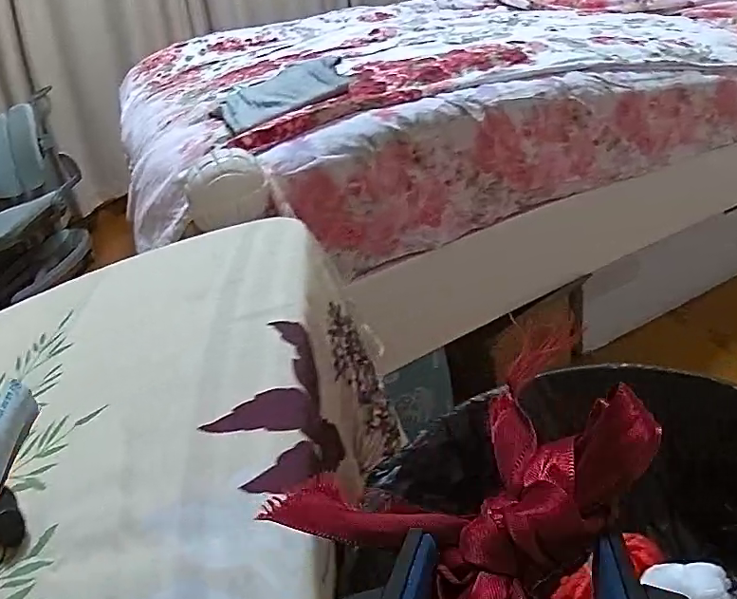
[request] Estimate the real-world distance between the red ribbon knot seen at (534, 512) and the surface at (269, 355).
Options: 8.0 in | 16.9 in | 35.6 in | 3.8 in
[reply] 8.0 in
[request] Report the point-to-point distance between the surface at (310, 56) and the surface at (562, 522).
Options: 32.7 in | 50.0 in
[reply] 50.0 in
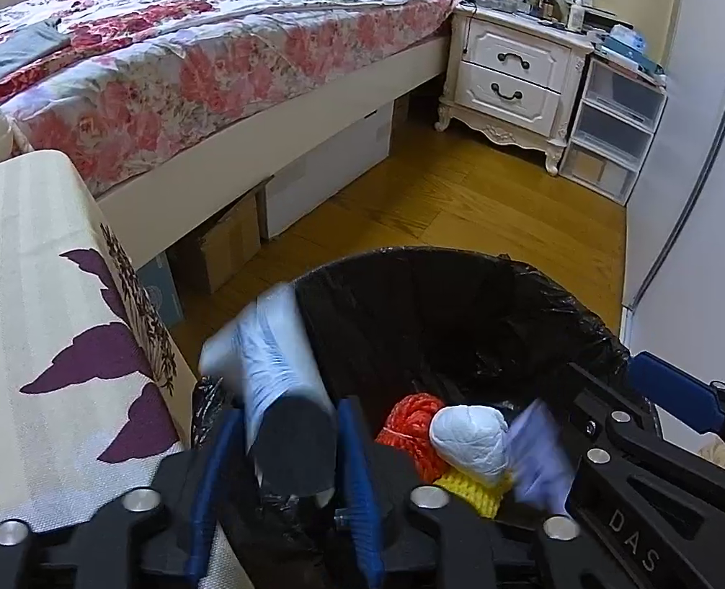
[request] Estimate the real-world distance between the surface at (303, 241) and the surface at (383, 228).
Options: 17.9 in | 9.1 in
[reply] 9.1 in
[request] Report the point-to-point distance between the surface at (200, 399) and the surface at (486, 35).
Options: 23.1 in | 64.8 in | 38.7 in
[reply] 64.8 in
